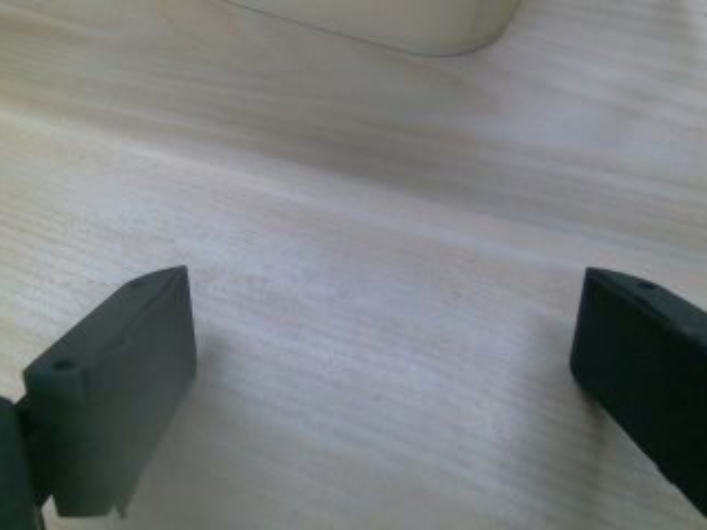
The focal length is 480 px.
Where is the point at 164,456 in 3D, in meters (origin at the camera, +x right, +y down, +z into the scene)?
(-0.039, 0.039, 0.097)

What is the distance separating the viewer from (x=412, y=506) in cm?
9.5

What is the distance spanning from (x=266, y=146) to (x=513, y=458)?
0.332ft

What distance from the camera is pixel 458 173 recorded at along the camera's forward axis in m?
0.134

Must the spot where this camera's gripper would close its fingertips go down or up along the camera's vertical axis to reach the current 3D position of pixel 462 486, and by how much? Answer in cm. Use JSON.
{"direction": "down", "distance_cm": 3.8}

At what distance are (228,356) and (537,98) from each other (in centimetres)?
11.9

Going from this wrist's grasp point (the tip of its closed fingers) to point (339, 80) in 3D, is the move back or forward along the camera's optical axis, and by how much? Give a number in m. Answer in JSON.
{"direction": "forward", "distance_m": 0.038}

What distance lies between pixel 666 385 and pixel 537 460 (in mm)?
36

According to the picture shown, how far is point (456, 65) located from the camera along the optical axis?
15.4 centimetres

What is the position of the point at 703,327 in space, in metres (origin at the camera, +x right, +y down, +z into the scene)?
(0.051, 0.009, 0.070)

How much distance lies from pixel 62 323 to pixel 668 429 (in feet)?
0.399

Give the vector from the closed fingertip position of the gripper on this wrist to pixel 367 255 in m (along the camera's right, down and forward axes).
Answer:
(-0.002, -0.009, 0.009)

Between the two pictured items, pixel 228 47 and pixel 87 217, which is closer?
pixel 87 217

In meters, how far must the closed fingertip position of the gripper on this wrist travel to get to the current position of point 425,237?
0.022

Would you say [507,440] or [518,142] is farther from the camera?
[518,142]

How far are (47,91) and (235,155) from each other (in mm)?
66

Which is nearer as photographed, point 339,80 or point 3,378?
point 3,378

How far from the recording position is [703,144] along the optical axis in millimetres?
141

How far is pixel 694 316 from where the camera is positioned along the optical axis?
73 mm

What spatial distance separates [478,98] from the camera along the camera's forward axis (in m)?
0.148

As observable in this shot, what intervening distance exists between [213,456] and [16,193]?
9.1 centimetres

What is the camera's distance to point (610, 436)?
0.330 feet

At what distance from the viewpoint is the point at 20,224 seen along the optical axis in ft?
0.402

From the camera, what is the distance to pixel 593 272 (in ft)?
0.292

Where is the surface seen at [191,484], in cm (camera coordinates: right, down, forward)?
(-3.3, 4.4, 9.5)

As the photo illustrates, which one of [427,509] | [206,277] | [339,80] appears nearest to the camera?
[427,509]

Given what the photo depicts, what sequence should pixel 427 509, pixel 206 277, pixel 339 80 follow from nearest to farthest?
pixel 427 509 < pixel 206 277 < pixel 339 80
